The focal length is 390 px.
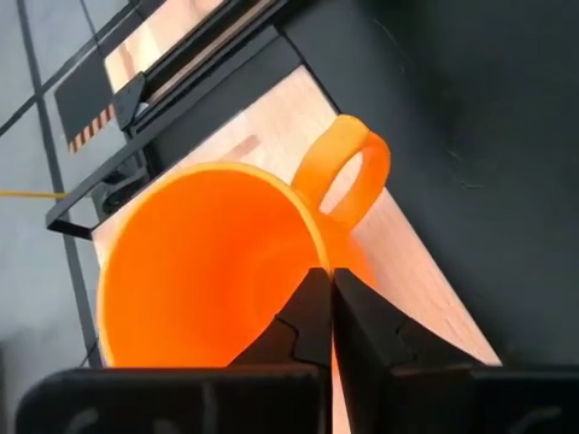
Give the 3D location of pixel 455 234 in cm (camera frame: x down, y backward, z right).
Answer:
(1.4, -31.9, 13.7)

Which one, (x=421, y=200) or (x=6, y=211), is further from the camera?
(x=6, y=211)

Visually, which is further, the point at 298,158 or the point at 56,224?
the point at 56,224

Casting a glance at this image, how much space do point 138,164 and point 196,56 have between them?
0.506 ft

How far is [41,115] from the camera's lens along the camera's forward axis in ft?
6.740

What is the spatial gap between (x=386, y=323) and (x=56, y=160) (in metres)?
2.179

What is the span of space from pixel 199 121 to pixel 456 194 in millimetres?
311

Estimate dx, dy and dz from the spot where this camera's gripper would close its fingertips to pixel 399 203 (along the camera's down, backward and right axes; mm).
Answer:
(-33, -238, 87)

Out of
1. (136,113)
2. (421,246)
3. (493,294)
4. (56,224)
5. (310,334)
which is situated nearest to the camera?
(310,334)

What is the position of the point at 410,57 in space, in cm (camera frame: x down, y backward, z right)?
(-15.4, -37.4, 11.7)

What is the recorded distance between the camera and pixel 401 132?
1.186ft

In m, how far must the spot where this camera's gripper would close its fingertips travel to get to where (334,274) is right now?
0.010

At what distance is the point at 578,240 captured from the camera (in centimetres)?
27.9

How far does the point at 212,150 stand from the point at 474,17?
0.901ft

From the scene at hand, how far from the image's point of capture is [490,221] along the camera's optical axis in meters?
0.309

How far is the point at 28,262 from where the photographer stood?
1831 millimetres

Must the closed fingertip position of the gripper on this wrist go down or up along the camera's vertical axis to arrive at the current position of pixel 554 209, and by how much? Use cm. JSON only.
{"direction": "up", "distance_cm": 2.6}

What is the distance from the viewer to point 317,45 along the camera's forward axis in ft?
1.402

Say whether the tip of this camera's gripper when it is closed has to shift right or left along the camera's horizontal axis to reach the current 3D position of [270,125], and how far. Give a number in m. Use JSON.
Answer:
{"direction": "left", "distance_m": 0.024}

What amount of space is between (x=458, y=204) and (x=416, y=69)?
5.46 inches

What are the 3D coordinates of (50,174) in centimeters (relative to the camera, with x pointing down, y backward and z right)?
(-20.8, -190.0, -116.3)

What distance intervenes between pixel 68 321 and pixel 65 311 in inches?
1.76

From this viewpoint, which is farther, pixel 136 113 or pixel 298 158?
pixel 136 113

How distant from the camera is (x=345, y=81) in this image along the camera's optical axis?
0.401 metres

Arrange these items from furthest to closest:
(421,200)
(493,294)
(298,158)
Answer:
(421,200) > (493,294) > (298,158)

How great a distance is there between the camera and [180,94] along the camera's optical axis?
493 millimetres

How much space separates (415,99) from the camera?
1.188 ft
